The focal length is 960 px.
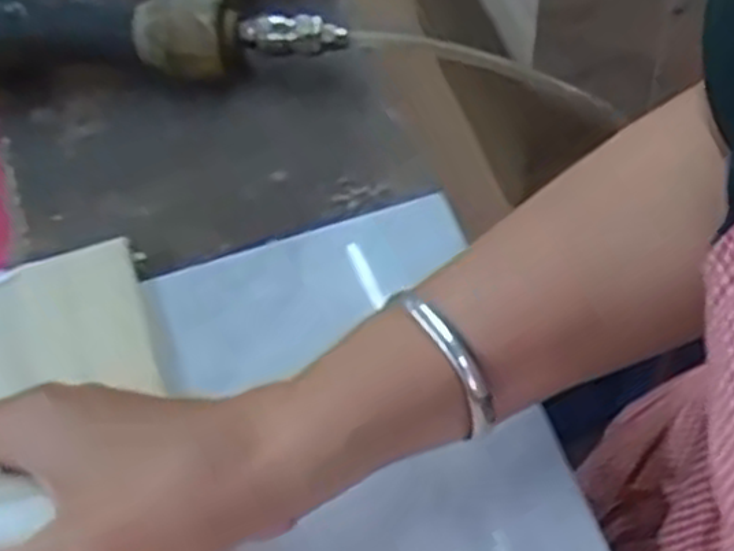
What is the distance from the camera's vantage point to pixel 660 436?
0.465 m

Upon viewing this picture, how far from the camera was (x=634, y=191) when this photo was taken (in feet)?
1.130

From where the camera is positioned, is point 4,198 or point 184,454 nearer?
point 184,454

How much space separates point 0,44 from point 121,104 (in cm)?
6.7

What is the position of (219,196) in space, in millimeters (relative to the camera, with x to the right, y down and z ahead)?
(-75, -41, 518)

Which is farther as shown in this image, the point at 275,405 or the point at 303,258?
the point at 303,258

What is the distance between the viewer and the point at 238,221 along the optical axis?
1.675 ft

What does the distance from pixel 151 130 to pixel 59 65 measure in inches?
2.50

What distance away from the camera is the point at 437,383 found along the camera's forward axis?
33.3 centimetres

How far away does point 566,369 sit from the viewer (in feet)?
1.114

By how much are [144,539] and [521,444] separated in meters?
0.167

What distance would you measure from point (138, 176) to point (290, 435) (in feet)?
0.842

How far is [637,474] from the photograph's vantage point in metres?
0.455

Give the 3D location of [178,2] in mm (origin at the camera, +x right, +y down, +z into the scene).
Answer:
(-97, -144, 529)

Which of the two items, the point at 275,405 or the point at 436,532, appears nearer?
the point at 275,405

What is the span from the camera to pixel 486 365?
334 mm

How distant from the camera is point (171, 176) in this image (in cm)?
53.2

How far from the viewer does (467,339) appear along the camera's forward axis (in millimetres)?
337

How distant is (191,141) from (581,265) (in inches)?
10.87

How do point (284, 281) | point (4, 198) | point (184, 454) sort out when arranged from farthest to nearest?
1. point (4, 198)
2. point (284, 281)
3. point (184, 454)

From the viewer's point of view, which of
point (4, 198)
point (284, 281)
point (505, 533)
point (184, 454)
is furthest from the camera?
point (4, 198)

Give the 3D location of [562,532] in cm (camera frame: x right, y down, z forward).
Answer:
(8.0, 10.6, 38.5)

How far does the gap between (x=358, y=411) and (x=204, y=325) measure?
0.147 metres
